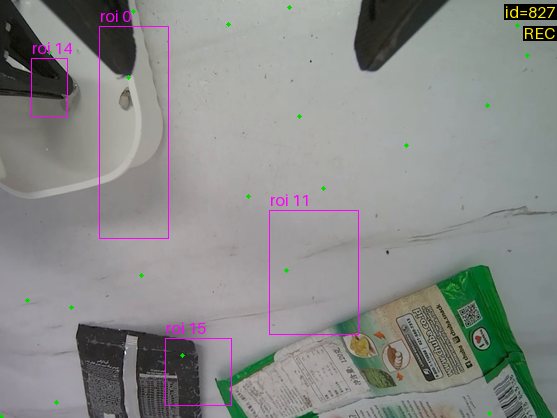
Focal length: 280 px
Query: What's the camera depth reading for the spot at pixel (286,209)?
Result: Relative to the camera, the spot at pixel (286,209) sits at a depth of 27.4cm.
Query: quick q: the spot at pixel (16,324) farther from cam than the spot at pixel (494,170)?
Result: yes
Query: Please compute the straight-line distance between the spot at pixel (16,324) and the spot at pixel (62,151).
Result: Going straight from the spot at pixel (16,324) to the spot at pixel (62,151) covers 23.1cm.
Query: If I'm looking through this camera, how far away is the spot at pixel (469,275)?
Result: The photo places the spot at pixel (469,275) at a depth of 25.5cm.
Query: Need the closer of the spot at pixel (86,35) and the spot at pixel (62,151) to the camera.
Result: Measured from the camera, the closer of the spot at pixel (86,35) and the spot at pixel (62,151) is the spot at pixel (86,35).
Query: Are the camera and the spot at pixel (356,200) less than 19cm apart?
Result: no
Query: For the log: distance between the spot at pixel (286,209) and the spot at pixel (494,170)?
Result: Taking depth into account, the spot at pixel (286,209) and the spot at pixel (494,170) are 17.8cm apart.
